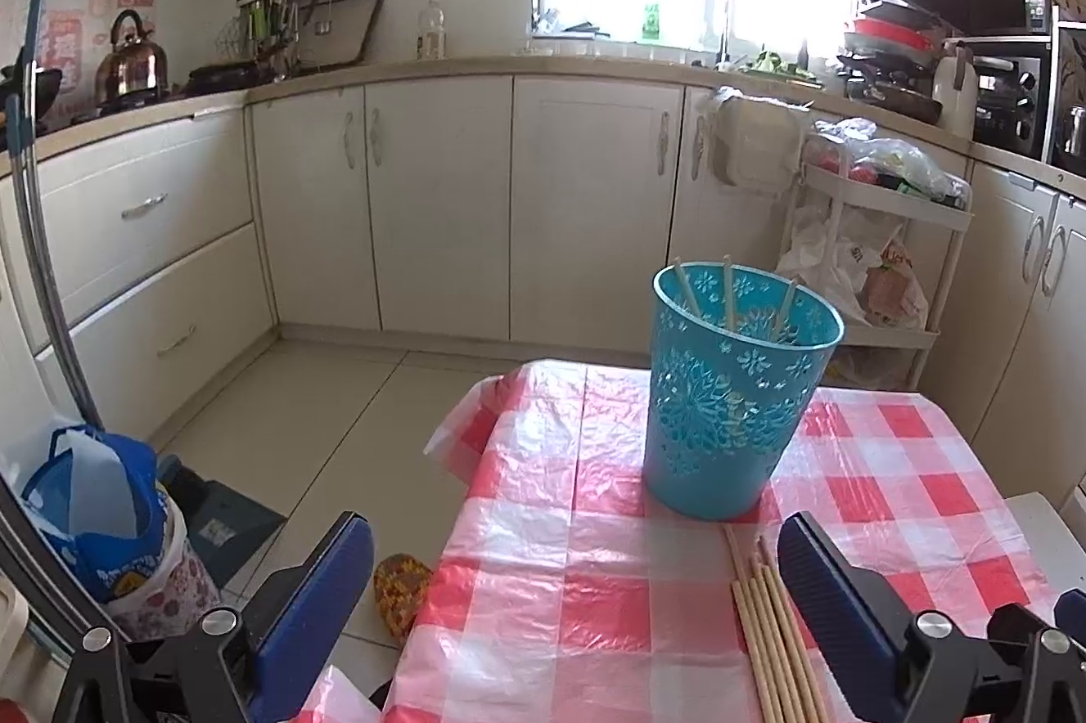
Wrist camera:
How long is the turquoise cut-out bin at its longest point?

19.3 centimeters.

How much distance separates the camera from the white trolley?

80.6 centimeters.

Find the distance between the red-checked tablecloth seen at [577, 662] and the camera.

25.2 centimeters.

In this picture, how far from the camera is the turquoise cut-out bin?

29.0 centimeters.

